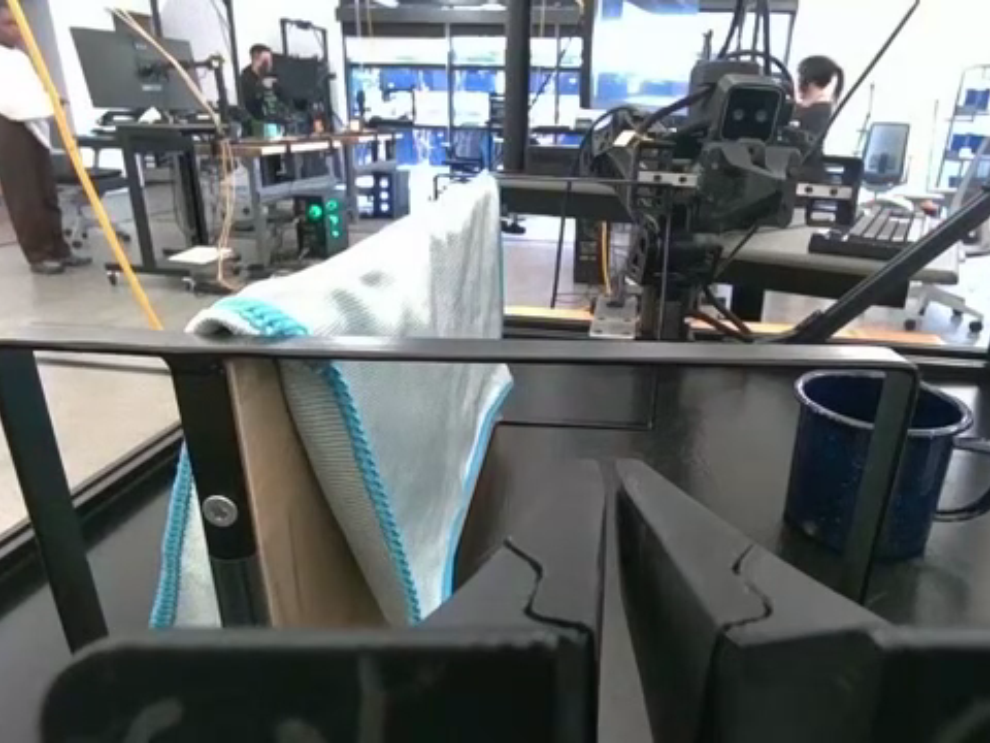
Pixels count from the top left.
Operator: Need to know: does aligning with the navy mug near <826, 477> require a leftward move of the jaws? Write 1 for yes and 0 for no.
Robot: 0
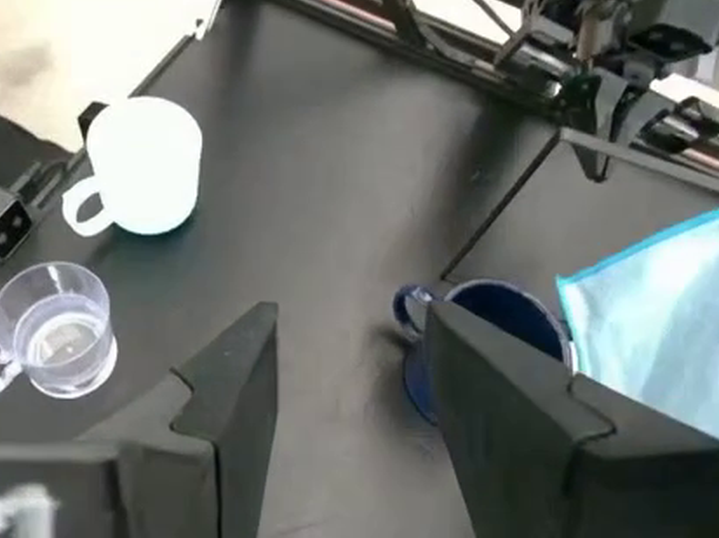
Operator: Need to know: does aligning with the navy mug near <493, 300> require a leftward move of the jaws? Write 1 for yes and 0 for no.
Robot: 0
